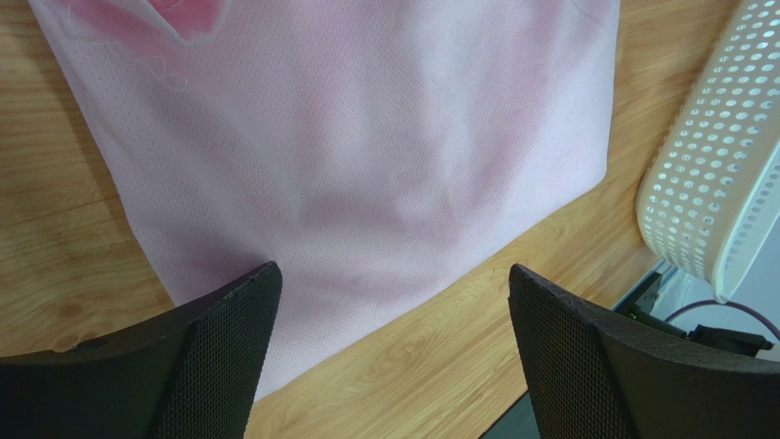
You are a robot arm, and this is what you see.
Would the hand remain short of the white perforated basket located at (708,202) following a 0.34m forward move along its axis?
No
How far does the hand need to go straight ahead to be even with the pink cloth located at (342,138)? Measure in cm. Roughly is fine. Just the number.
4
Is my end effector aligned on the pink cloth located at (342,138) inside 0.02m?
No
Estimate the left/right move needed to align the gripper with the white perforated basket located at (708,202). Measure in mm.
right: 267
